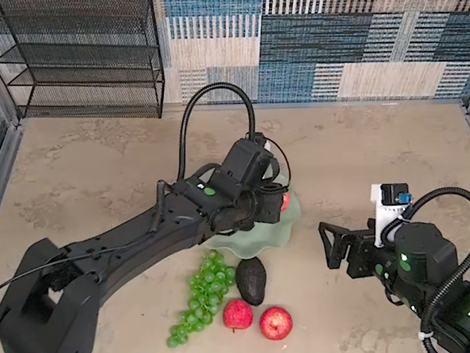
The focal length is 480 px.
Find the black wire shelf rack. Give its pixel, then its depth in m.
(65, 46), 1.130 m
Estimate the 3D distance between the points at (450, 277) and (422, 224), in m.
0.074
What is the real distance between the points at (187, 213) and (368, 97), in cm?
81.8
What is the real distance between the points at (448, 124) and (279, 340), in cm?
70.2
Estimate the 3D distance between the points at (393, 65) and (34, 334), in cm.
102.0
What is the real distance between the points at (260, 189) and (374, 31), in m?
0.554
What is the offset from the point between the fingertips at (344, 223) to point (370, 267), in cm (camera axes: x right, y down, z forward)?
1.4, 4.9, -9.8
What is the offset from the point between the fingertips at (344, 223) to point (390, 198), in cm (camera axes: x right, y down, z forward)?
3.5, -5.3, -12.0
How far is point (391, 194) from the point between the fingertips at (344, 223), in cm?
13.9
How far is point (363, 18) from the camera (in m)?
1.094
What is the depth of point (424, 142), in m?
1.155
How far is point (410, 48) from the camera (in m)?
1.155
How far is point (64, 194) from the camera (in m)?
1.075
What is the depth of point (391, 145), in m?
1.171
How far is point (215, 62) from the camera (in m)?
1.174
